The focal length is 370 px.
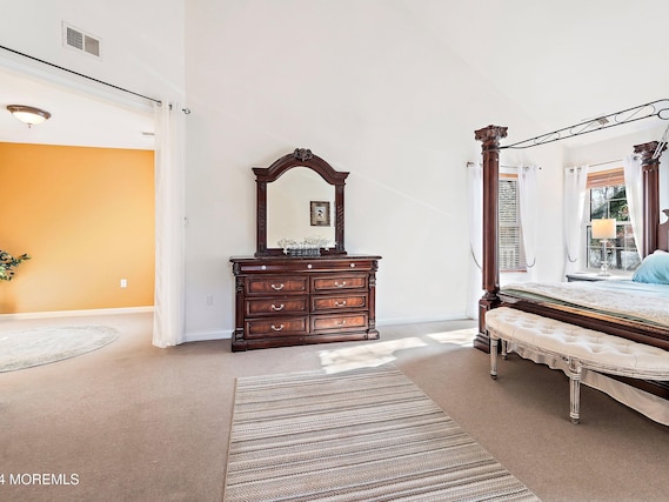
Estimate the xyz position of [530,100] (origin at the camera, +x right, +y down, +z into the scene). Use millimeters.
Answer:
(2772, -2123, 5148)

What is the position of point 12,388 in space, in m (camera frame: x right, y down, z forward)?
(-2.47, 1.06, 2.85)

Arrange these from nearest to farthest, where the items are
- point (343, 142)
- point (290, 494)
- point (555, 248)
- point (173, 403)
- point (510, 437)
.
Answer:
1. point (290, 494)
2. point (510, 437)
3. point (173, 403)
4. point (343, 142)
5. point (555, 248)

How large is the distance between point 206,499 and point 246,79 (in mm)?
4111

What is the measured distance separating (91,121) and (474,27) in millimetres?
4850

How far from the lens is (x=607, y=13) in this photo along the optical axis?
349cm

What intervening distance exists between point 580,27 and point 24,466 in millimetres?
5664

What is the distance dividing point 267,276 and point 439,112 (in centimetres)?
331

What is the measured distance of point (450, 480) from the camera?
5.75 ft

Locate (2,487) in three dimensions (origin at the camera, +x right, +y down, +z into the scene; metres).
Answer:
(-1.54, 1.10, 1.72)

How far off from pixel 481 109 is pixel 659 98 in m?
1.95

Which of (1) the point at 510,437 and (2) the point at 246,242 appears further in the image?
(2) the point at 246,242

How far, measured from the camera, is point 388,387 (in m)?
2.85

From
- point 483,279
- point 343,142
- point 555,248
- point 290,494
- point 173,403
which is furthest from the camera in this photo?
point 555,248

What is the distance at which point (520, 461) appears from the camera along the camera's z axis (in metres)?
1.90

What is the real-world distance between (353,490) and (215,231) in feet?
10.6

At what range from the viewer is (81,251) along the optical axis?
561 centimetres

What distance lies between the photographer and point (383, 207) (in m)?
4.85

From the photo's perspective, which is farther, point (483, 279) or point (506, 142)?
point (506, 142)

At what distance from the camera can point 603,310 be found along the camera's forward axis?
2.57 metres

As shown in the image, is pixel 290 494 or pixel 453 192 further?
pixel 453 192

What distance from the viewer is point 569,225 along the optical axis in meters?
5.55

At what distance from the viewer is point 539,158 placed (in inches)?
220
